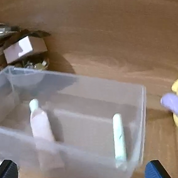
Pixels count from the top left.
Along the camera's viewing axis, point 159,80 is 40.1 cm out.
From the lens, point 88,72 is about 44.4 cm away.
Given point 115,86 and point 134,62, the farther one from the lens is point 134,62.
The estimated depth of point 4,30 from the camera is 39.8 cm.
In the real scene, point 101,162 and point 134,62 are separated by 27.2 cm, point to point.
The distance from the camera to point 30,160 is 21.4 cm.
